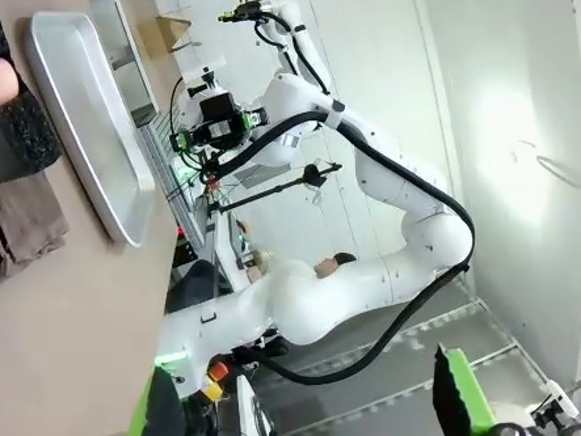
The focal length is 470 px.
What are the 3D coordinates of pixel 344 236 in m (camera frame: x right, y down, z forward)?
(0.483, 0.163, 4.238)

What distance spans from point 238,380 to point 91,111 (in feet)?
2.918

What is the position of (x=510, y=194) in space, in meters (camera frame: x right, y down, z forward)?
(1.574, -0.187, 3.145)

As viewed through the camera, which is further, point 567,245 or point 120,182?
point 567,245

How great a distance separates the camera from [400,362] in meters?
3.782

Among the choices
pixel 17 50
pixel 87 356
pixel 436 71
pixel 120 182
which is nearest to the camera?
pixel 87 356

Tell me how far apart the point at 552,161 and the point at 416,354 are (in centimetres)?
206.1

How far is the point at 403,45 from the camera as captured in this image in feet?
12.425

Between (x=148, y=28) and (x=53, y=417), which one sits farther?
(x=148, y=28)

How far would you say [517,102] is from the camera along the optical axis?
266.2 centimetres

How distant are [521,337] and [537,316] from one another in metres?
0.460

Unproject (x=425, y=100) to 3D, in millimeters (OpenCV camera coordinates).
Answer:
(1167, -1041, 3937)

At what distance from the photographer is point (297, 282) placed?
0.958 m

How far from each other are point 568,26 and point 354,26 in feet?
6.998

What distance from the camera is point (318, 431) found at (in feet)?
11.213

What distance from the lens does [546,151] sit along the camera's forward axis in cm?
251.3

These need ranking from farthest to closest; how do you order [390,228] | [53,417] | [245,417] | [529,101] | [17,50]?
[390,228], [529,101], [245,417], [17,50], [53,417]

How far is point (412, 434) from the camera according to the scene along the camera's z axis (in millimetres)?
3160

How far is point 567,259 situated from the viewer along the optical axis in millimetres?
2595

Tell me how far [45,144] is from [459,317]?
169.27 inches

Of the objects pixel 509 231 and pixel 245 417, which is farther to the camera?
pixel 509 231

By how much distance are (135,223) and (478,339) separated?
369.1 cm

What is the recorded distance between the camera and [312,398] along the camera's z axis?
372.1cm
